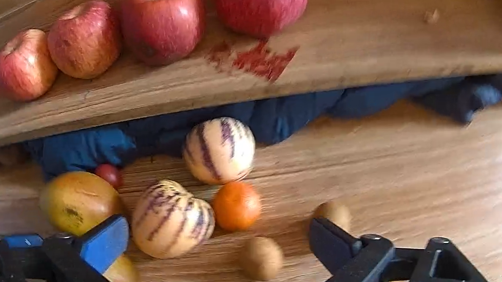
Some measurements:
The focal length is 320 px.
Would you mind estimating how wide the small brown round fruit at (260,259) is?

2.7 cm

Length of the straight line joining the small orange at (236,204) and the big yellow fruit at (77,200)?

11.0 cm

